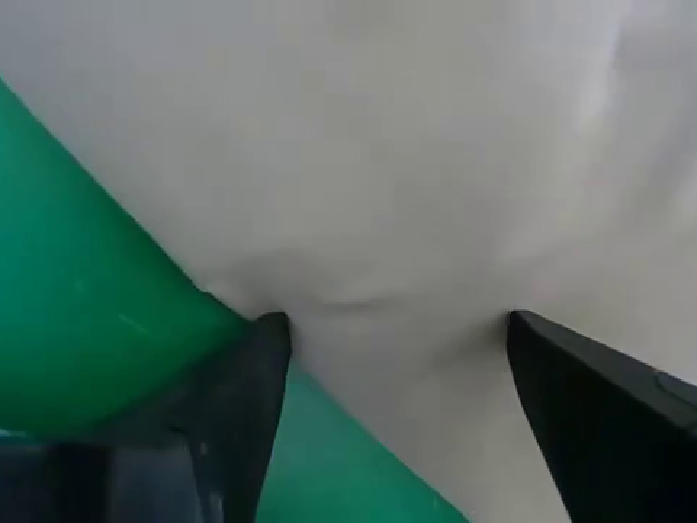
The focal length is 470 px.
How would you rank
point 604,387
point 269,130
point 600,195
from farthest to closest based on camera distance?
point 600,195 → point 269,130 → point 604,387

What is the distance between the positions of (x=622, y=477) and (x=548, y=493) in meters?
0.09

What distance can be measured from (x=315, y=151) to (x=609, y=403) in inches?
2.80

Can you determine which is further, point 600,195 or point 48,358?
point 600,195

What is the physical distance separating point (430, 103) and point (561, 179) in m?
0.04

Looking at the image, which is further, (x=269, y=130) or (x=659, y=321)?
(x=659, y=321)

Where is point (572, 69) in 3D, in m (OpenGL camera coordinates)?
(0.054, 0.047, -0.114)

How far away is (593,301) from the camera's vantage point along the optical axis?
5.44 inches

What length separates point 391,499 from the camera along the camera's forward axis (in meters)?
0.12

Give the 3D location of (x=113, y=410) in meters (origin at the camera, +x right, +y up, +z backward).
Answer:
(-0.049, -0.031, -0.097)

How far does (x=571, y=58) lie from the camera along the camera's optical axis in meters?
0.11

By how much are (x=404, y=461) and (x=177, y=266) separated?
78 millimetres

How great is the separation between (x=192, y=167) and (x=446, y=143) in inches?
2.21

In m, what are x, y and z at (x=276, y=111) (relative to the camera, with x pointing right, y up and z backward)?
(-0.015, 0.031, -0.098)

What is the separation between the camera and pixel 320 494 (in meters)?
0.12

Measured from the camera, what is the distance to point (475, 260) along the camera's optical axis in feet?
0.39

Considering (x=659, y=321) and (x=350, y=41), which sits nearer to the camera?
(x=350, y=41)

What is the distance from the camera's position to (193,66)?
93 millimetres

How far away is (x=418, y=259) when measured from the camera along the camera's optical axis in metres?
0.11

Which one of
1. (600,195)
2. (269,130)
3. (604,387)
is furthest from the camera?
(600,195)

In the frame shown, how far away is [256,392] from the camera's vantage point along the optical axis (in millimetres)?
83

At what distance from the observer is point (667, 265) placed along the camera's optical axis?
0.14 meters

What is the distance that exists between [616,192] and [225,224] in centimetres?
10.8
